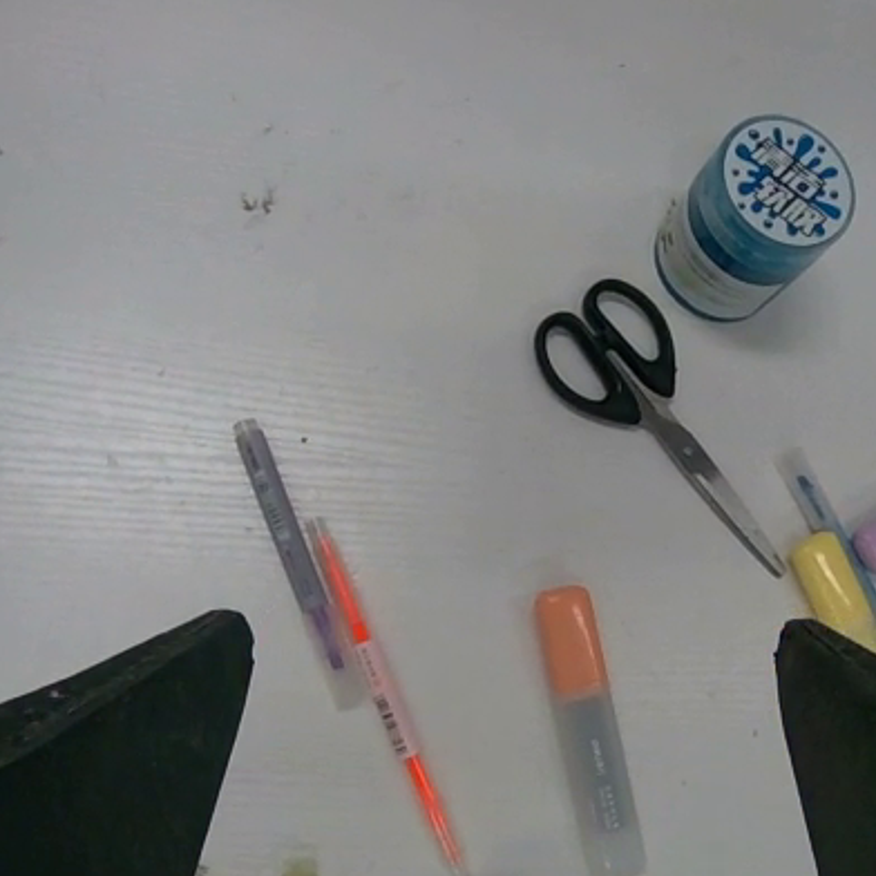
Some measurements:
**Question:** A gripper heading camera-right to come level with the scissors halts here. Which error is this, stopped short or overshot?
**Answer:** stopped short

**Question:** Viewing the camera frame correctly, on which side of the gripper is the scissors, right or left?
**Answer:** right

